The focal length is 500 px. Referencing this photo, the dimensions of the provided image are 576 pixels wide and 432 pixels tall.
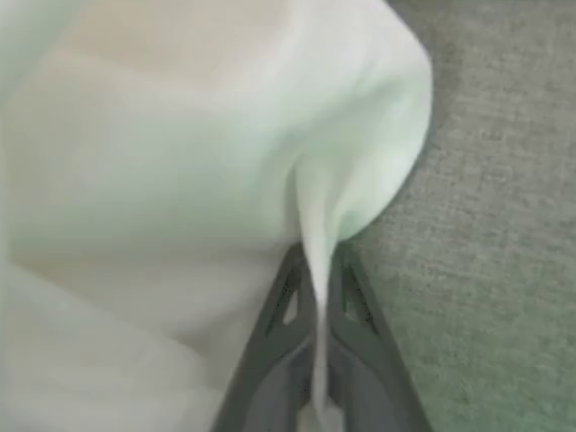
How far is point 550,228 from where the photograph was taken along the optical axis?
4.04 inches

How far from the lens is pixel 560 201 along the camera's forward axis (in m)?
0.103

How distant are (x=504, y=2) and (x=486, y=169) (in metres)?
0.041

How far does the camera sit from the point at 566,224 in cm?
10.2

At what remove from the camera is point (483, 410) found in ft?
0.341

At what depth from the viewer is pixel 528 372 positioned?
0.102m

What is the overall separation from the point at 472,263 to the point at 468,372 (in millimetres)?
23

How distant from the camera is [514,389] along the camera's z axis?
10.3cm

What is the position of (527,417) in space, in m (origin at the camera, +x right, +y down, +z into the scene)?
(0.050, 0.042, 0.102)

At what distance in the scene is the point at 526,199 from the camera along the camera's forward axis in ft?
0.343

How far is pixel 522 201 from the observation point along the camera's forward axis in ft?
0.344

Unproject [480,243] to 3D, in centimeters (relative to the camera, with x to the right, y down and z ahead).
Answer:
(4.1, 0.6, 10.6)

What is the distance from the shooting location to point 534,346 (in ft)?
0.335

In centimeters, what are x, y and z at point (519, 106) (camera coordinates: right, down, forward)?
(5.2, -2.4, 10.8)
